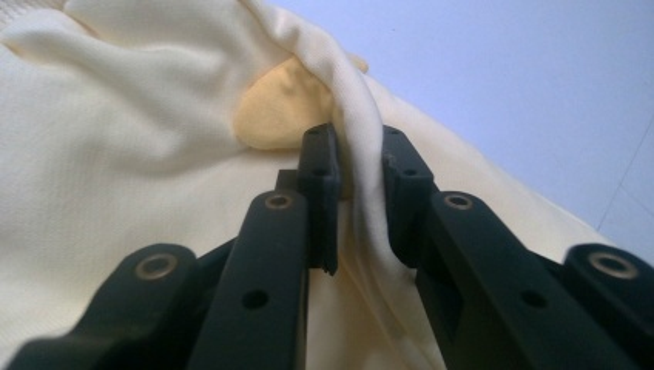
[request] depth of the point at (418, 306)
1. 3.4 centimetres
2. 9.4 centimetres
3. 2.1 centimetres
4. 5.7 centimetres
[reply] 2. 9.4 centimetres
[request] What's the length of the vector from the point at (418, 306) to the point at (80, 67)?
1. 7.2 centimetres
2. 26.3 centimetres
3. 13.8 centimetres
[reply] 3. 13.8 centimetres
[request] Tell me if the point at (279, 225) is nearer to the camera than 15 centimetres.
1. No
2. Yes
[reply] 2. Yes
